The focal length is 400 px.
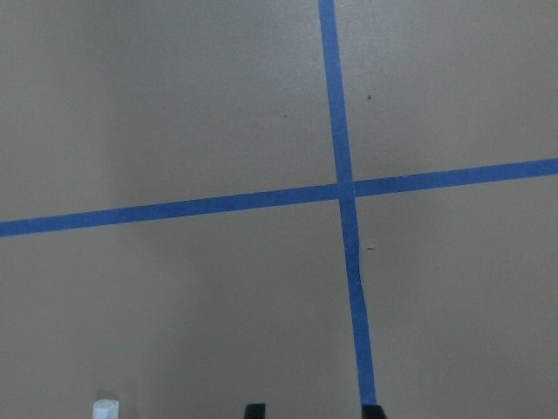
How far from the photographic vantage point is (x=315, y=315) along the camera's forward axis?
0.848 feet

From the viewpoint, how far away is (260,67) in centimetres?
26.3

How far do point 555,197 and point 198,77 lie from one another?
241 mm

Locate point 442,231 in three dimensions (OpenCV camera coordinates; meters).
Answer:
(0.103, 0.015, 0.255)

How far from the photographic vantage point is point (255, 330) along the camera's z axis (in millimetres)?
260

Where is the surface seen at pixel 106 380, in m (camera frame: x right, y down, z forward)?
(-0.114, 0.113, 0.265)

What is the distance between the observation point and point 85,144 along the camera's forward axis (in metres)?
0.268

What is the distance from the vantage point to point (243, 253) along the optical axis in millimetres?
261

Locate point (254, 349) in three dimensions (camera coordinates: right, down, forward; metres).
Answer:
(-0.016, 0.092, 0.260)

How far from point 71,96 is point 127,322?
155 millimetres

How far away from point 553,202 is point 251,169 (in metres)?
0.192

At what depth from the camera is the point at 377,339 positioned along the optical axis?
0.256 metres

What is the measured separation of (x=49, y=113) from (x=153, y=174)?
0.272 ft

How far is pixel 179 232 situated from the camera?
0.866 feet

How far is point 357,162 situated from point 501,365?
0.514 feet

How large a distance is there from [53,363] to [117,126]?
164mm

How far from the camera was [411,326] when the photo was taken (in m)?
0.255

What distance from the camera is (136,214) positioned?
265mm
